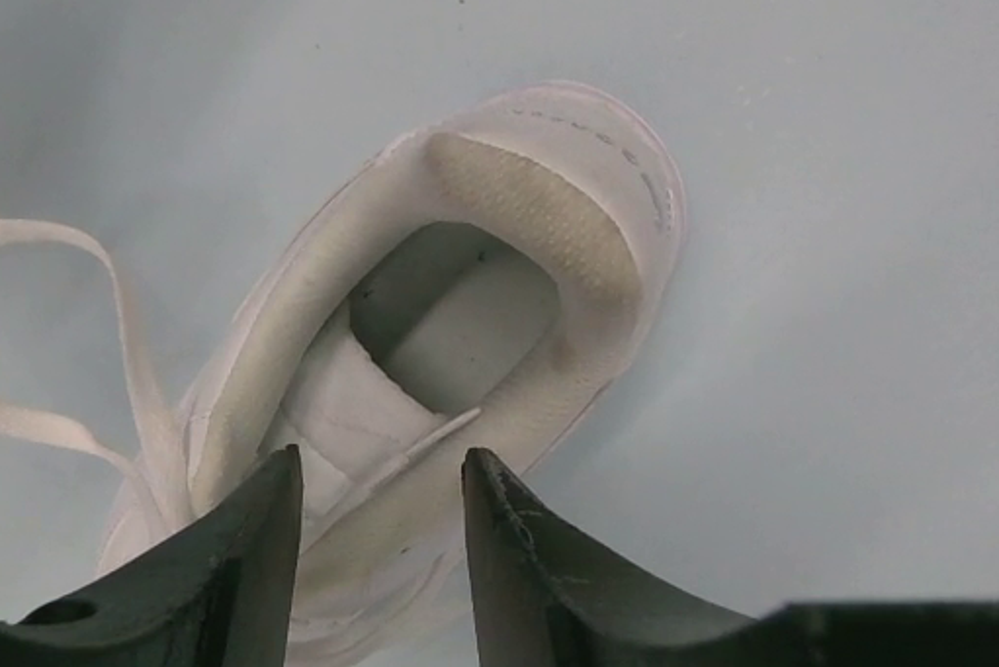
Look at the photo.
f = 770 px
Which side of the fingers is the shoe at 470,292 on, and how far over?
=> Right 0.024 metres
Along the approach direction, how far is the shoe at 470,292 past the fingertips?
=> 0.074 metres
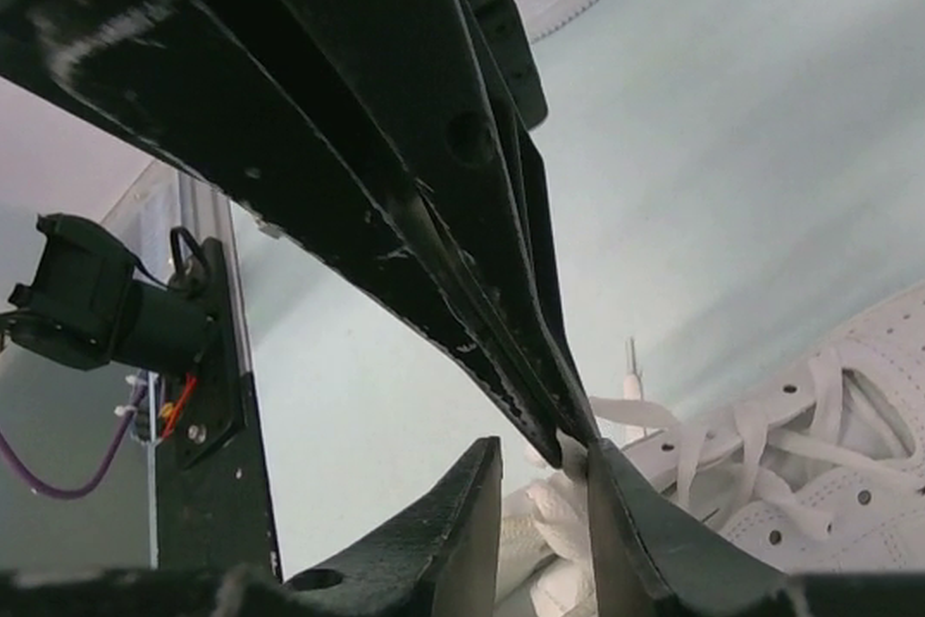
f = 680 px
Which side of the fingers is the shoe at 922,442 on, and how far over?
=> Right 0.097 metres
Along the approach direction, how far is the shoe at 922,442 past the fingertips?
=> 0.013 metres
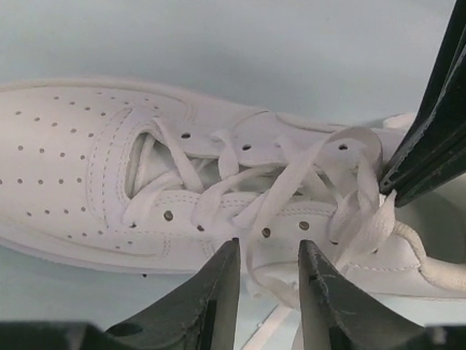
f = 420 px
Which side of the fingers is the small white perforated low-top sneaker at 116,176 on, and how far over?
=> Left 0.058 metres
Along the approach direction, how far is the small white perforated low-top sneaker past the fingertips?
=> 0.029 metres
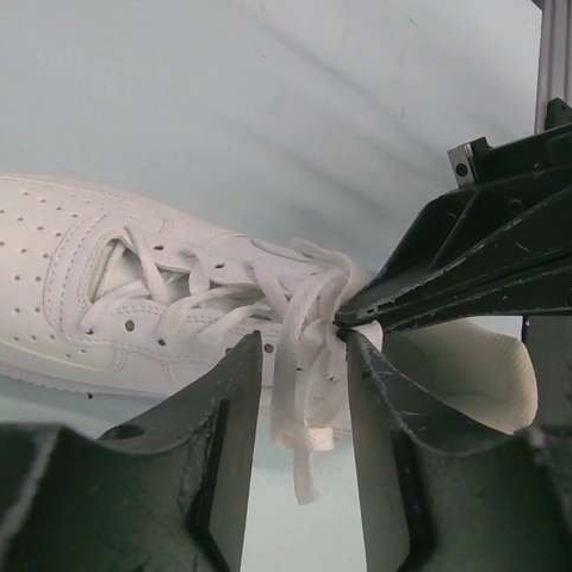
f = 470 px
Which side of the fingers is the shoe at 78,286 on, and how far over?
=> Left 0.082 metres
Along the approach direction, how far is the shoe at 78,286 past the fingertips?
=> 0.028 metres
